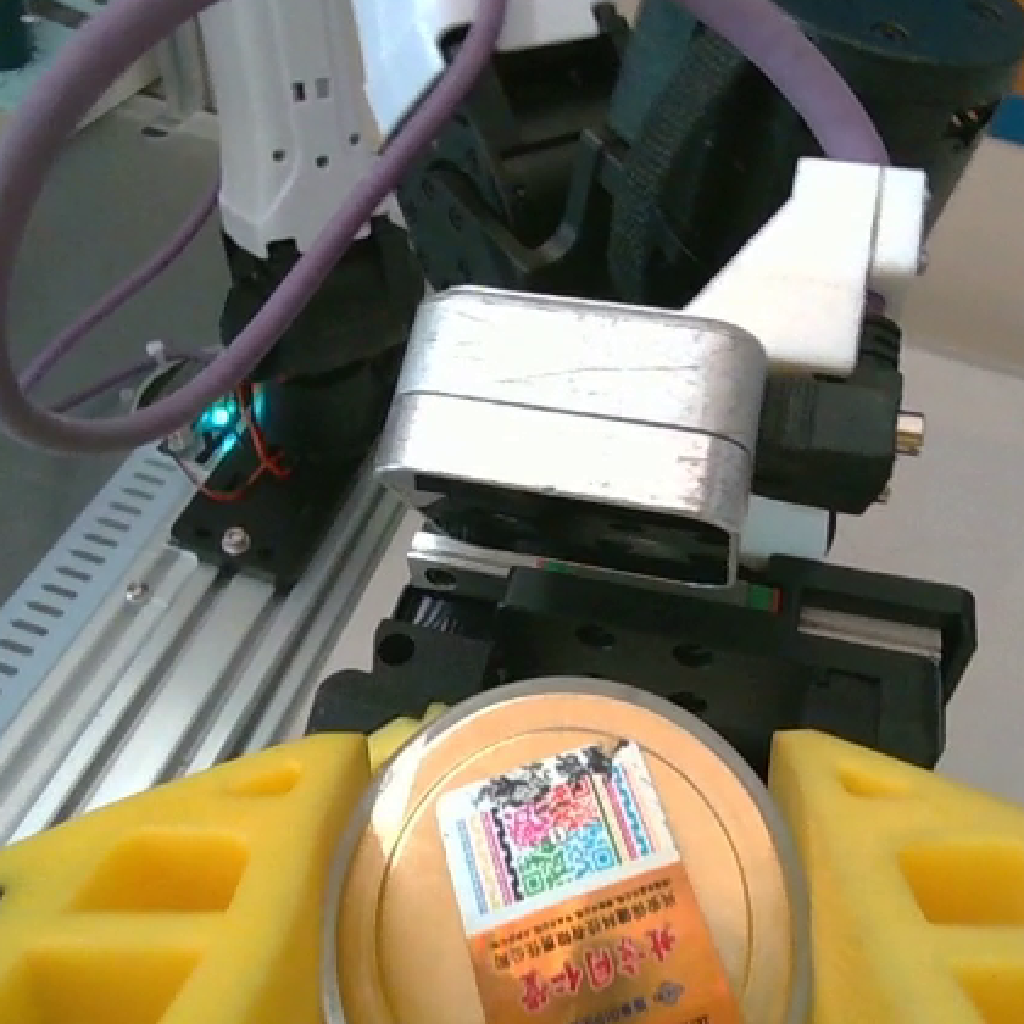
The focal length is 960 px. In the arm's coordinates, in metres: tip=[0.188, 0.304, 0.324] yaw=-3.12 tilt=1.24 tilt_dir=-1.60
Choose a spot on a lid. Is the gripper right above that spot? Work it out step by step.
Lid: pixel (447, 927)
Going straight down, the gripper lands at: (572, 783)
Offset right in the picture ~ -0.011 m
Offset up in the picture ~ -0.018 m
Picture right, in the arm's axes = (cos(yaw), sin(yaw)) = (cos(-3.12), sin(-3.12)) = (-1.000, -0.022)
Picture up, in the arm's axes = (-sin(yaw), cos(yaw)) = (0.022, -1.000)
Move = offset right * picture right + offset up * picture up = -0.011 * (-1.000, -0.022) + (-0.018) * (0.022, -1.000) = (0.011, 0.018) m
Goal = tip + move = (0.188, 0.304) + (0.011, 0.018) = (0.199, 0.322) m
Distance to move = sqrt(0.011**2 + 0.018**2) = 0.021 m
Lined up (within 0.02 m)? 0.021 >= 0.02, so no
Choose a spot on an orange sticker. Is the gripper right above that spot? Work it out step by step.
Orange sticker: pixel (588, 935)
Going straight down, the gripper lands at: (572, 783)
Offset right in the picture ~ 0.000 m
Offset up in the picture ~ -0.018 m
Picture right, in the arm's axes = (cos(yaw), sin(yaw)) = (cos(-3.12), sin(-3.12)) = (-1.000, -0.022)
Picture up, in the arm's axes = (-sin(yaw), cos(yaw)) = (0.022, -1.000)
Move = offset right * picture right + offset up * picture up = 0.000 * (-1.000, -0.022) + (-0.018) * (0.022, -1.000) = (0.000, 0.018) m
Goal = tip + move = (0.188, 0.304) + (0.000, 0.018) = (0.188, 0.322) m
Distance to move = sqrt(0.000**2 + 0.018**2) = 0.018 m
Lined up (within 0.02 m)? 0.018 < 0.02, so yes
